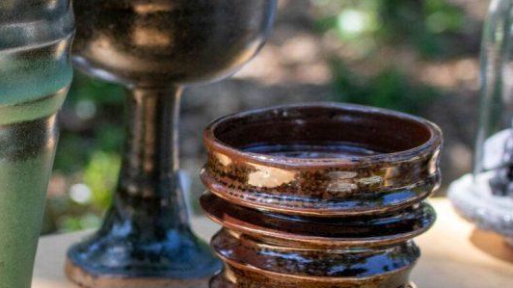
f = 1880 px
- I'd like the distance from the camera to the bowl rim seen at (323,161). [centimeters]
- 62.7 centimeters
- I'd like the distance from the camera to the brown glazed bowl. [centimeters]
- 63.2 centimeters
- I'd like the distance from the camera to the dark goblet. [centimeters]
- 71.1 centimeters
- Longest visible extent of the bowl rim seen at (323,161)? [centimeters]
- 8.1 centimeters
